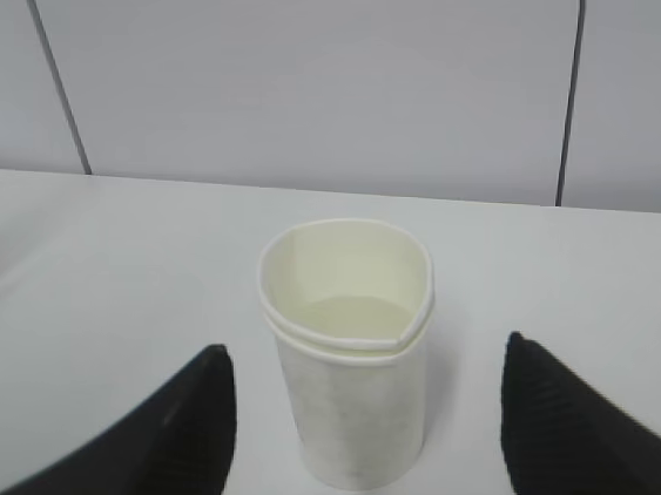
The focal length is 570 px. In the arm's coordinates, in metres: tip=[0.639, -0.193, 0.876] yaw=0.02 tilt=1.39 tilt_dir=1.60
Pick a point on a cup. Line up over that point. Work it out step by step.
Cup: at (348, 387)
Where the gripper would land: below the picture
Gap right in the picture: about -0.008 m
Gap up in the picture: about 0.048 m
Picture right, in the arm's axes = (cos(yaw), sin(yaw)) = (cos(0.02), sin(0.02)) = (1.000, 0.020)
Picture up, in the arm's axes = (-sin(yaw), cos(yaw)) = (-0.020, 1.000)
Move = gap right * picture right + gap up * picture up = -0.008 * (1.000, 0.020) + 0.048 * (-0.020, 1.000) = (-0.009, 0.048) m
New position = tip + move = (0.639, -0.193) + (-0.009, 0.048) = (0.630, -0.145) m
Length of the move = sqrt((-0.009)^2 + 0.048^2) = 0.049 m
Already lined up (within 0.02 m)? 0.049 >= 0.02, so no
